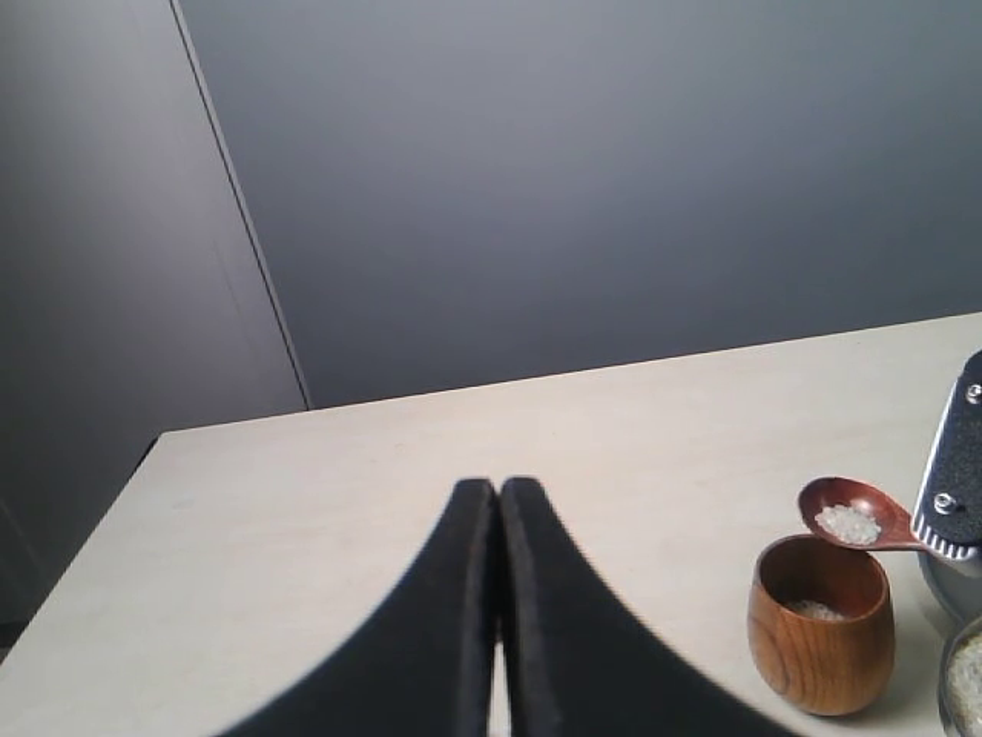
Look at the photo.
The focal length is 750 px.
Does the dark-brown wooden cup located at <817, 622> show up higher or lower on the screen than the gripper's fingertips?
The dark-brown wooden cup located at <817, 622> is lower in the camera image.
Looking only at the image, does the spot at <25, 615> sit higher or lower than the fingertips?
In the image, the spot at <25, 615> appears lower than the fingertips.
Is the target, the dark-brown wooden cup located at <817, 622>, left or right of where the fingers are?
Looks like right.
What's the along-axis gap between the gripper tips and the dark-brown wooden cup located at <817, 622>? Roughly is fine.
205 millimetres from the fingertips.
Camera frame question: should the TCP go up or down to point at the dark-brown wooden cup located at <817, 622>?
Down, as the camera sees it.
